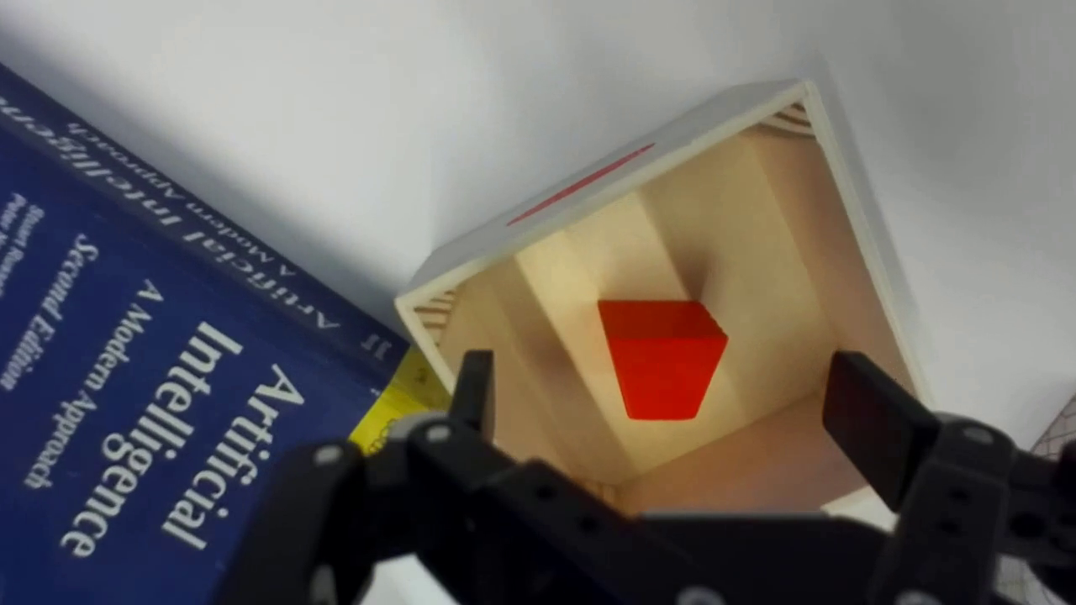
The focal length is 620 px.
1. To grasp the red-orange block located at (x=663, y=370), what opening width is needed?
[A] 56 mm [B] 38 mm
[B]
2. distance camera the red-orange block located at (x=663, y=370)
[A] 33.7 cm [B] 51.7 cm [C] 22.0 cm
[C]
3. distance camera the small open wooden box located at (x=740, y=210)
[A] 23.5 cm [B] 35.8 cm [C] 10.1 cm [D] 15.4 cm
[A]
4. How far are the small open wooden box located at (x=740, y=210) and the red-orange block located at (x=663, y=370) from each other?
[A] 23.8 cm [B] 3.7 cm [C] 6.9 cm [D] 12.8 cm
[C]
